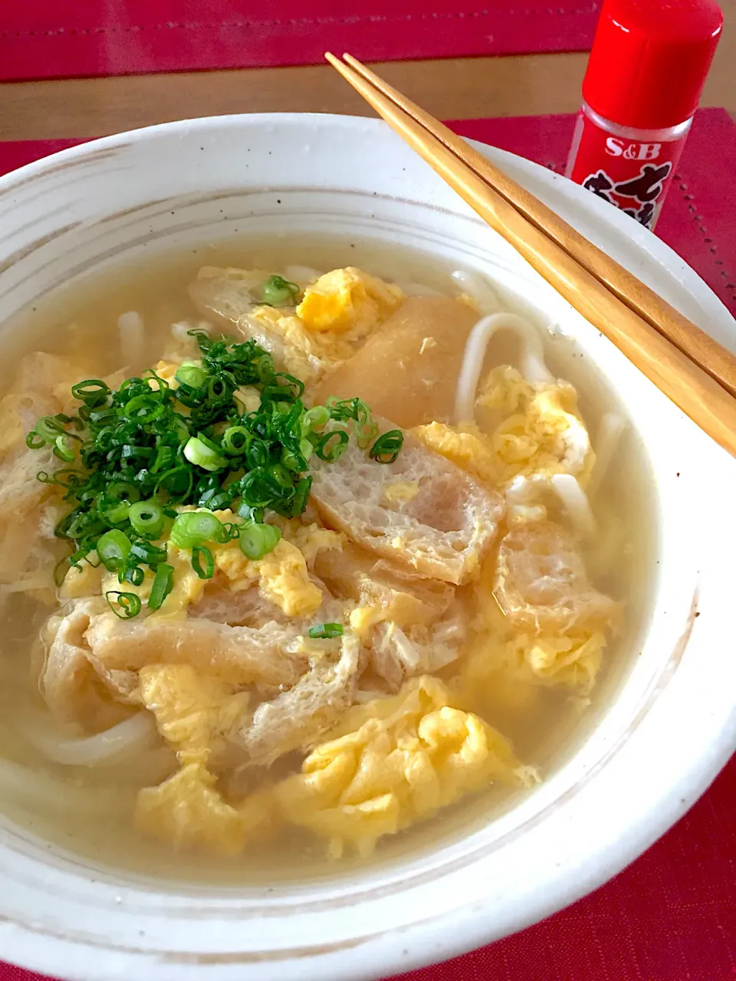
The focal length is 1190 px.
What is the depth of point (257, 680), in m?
0.295
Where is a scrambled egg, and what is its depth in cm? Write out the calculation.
Pixel: (395, 768)
Edges: (283, 812), (493, 729)
Size in the image = √((493 − 283)² + (812 − 729)²) = 226 px
Physical size ≈ 5.4 cm
Depth = focal length × physical size ÷ size in the image = 1190 × 5.4 ÷ 226 = 28.4 cm
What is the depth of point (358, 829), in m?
0.280
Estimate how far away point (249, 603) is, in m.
0.303
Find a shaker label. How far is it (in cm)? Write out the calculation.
Pixel: (625, 170)
Edges: (577, 146), (666, 191)
Size in the image = √((666 − 577)² + (191 − 146)²) = 100 px
Physical size ≈ 3.1 cm
Depth = focal length × physical size ÷ size in the image = 1190 × 3.1 ÷ 100 = 36.9 cm
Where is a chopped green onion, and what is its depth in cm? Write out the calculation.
Pixel: (190, 459)
Edges: (55, 529), (358, 400)
Size in the image = √((358 − 55)² + (529 − 400)²) = 329 px
Physical size ≈ 8.8 cm
Depth = focal length × physical size ÷ size in the image = 1190 × 8.8 ÷ 329 = 31.8 cm
